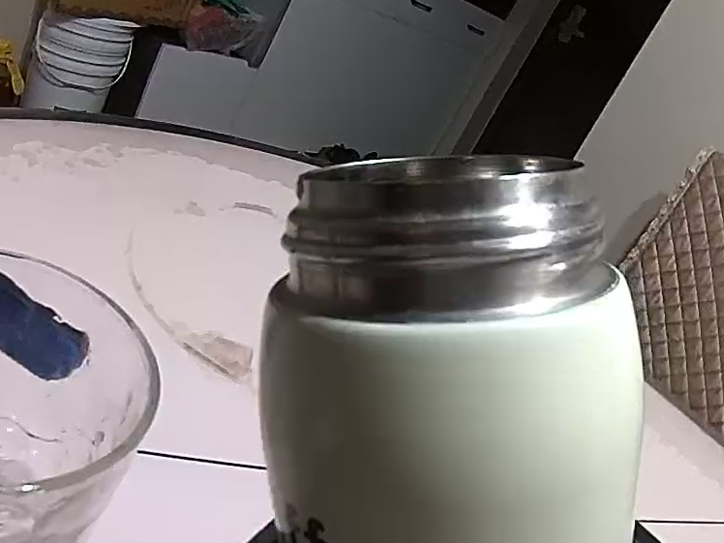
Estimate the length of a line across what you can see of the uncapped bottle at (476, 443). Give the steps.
Physical size: about 5.6 cm
Opposite edges: (263, 443), (641, 443)
Size in the image = 641 - 263 = 378 px
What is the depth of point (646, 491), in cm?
44.5
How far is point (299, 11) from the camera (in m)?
2.11
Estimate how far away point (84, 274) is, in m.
0.33
